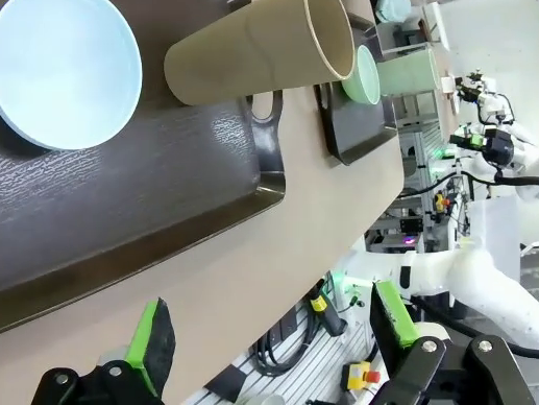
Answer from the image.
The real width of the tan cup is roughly 7.6 cm.
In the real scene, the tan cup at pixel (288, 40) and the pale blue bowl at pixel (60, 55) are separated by 16.8 cm, point to point.
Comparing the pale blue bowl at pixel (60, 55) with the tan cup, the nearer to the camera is the pale blue bowl.
